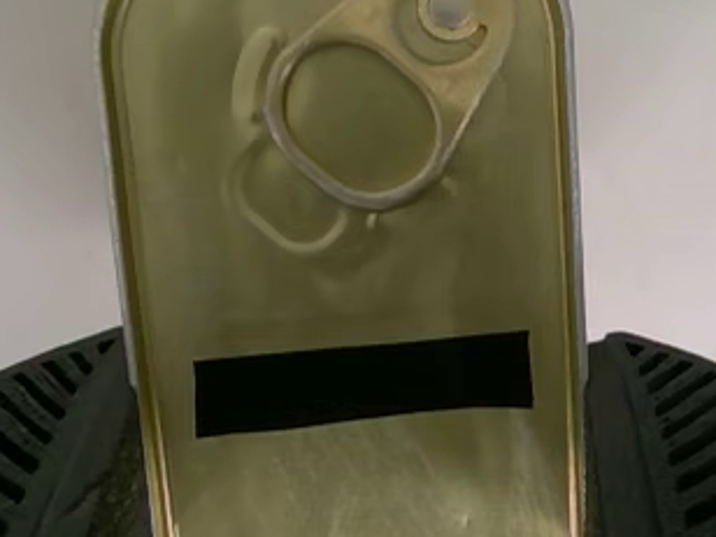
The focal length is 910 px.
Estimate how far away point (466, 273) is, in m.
0.112
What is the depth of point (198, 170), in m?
0.109
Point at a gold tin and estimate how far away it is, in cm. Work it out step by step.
Pixel: (354, 263)
Endpoints: (126, 311), (578, 277)
Apparent span = √((578 − 126)² + (311 − 277)²) = 453 px
Physical span ≈ 5.6 cm
Depth = focal length × physical span / apparent span = 910 × 5.6 / 453 = 11.2 cm
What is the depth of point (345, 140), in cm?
11.0
